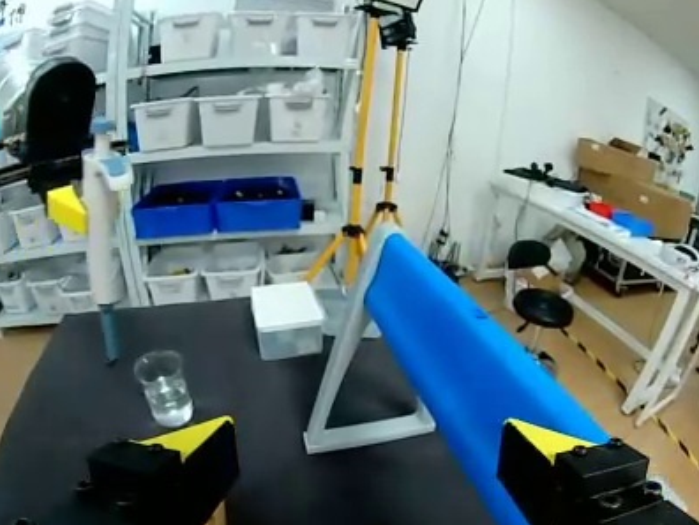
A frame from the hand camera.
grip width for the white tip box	10.6 cm
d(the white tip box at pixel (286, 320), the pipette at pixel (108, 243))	34.8 cm
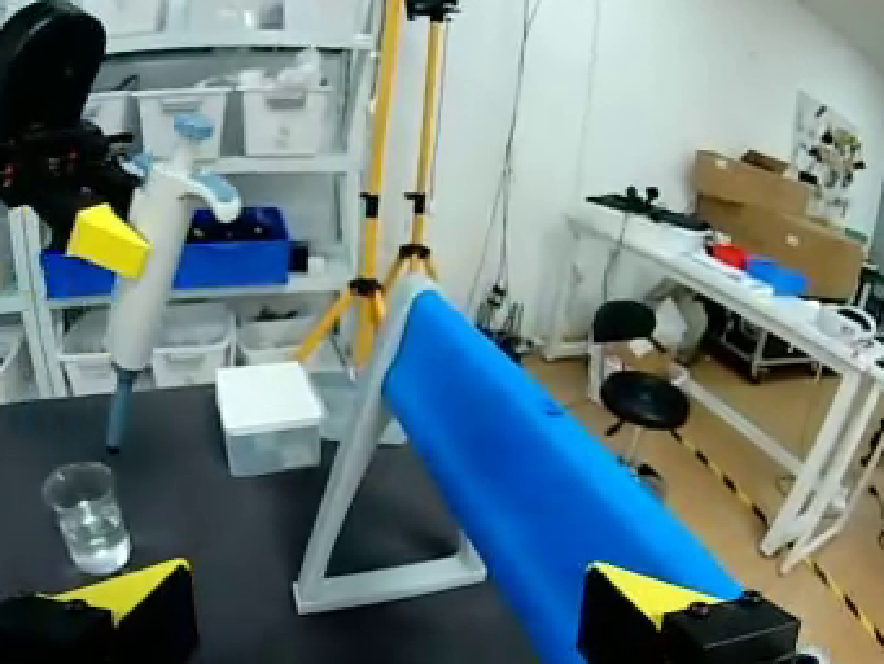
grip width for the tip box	10.8 cm
